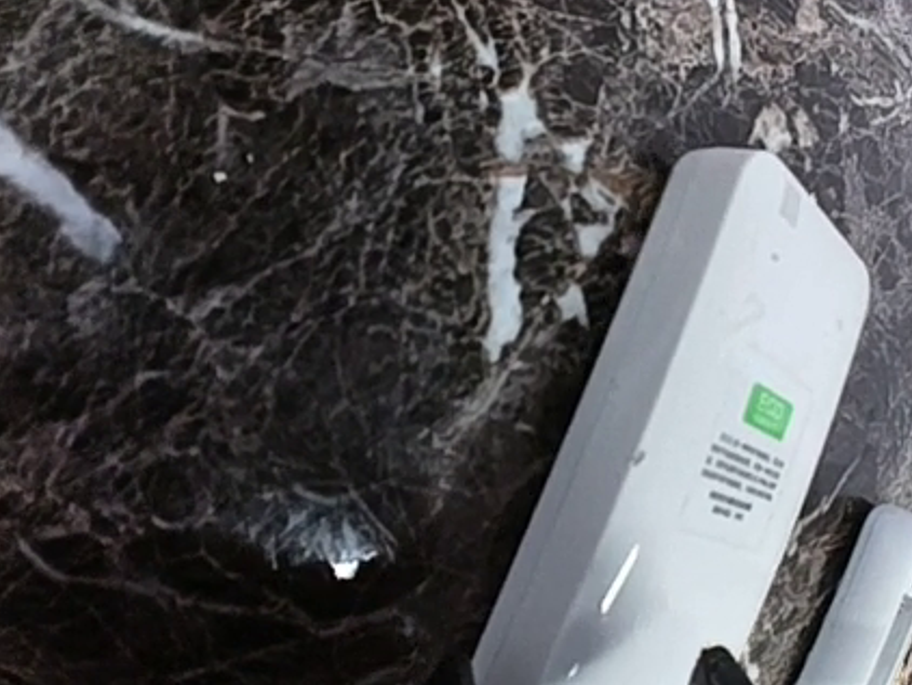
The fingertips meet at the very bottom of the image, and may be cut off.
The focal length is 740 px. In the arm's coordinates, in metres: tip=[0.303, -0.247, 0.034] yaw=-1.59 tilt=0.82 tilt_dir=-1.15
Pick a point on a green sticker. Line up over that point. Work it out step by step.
Green sticker: at (768, 411)
Where the gripper would land: (564, 670)
Offset right in the image ≈ 0.043 m
Offset up in the image ≈ 0.031 m
Image right, in the arm's axes = (cos(yaw), sin(yaw)) = (cos(-1.59), sin(-1.59)) = (-0.019, -1.000)
Image up, in the arm's axes = (-sin(yaw), cos(yaw)) = (1.000, -0.019)
Move = offset right × image right + offset up × image up = 0.043 × (-0.019, -1.000) + 0.031 × (1.000, -0.019) = (0.030, -0.044) m
Goal = tip + move = (0.303, -0.247) + (0.030, -0.044) = (0.333, -0.291) m
Length of the move = √(0.030² + (-0.044)²) = 0.053 m
Lined up to begin with (within 0.02 m)? 0.053 ≥ 0.02, so no
